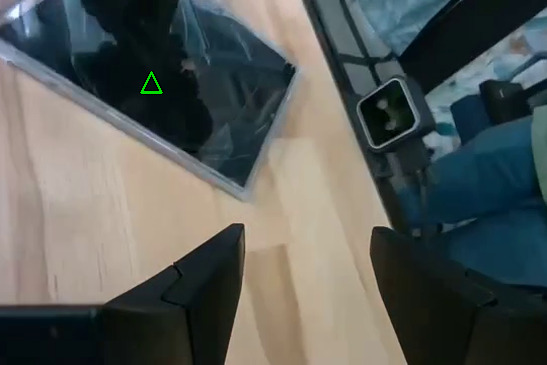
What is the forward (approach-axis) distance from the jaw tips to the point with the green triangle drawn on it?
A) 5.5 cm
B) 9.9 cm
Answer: B)
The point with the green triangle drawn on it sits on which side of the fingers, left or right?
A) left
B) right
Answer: A)
